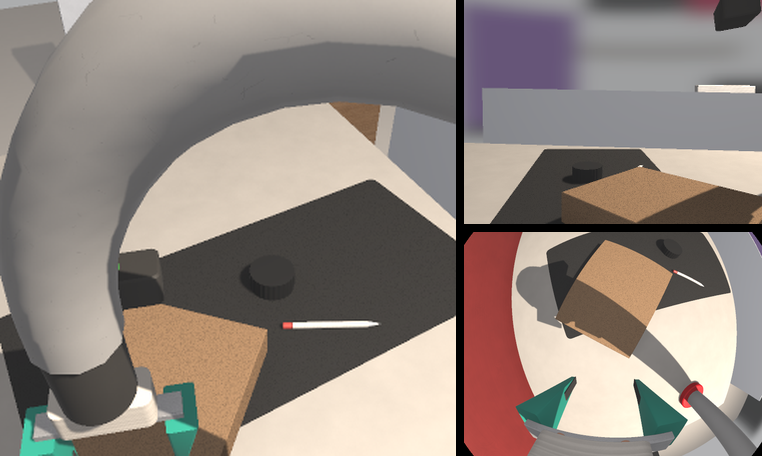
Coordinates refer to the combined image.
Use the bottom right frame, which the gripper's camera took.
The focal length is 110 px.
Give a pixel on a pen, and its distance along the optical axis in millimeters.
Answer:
(687, 277), 212 millimeters

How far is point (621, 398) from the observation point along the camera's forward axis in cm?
27.1

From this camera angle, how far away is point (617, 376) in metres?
0.259

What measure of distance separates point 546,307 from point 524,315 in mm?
83

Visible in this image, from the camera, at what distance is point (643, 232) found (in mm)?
194

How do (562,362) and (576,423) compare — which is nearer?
(562,362)

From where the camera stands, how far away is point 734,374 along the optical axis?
1.235ft

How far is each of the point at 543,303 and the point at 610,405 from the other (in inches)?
12.57

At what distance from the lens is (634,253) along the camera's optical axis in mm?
175

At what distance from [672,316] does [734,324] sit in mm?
324

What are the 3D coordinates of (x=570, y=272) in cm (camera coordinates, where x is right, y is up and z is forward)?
(-10.1, 17.3, 21.7)

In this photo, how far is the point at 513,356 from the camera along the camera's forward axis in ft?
0.794

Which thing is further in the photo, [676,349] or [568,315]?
[676,349]

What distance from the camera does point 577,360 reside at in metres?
0.252

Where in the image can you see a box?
[615,297]

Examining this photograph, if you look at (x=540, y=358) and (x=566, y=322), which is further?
(x=540, y=358)

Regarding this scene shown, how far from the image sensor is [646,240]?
0.658ft

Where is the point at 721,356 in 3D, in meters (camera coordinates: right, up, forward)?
(0.382, -0.043, 0.258)

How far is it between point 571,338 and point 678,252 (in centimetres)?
35.4
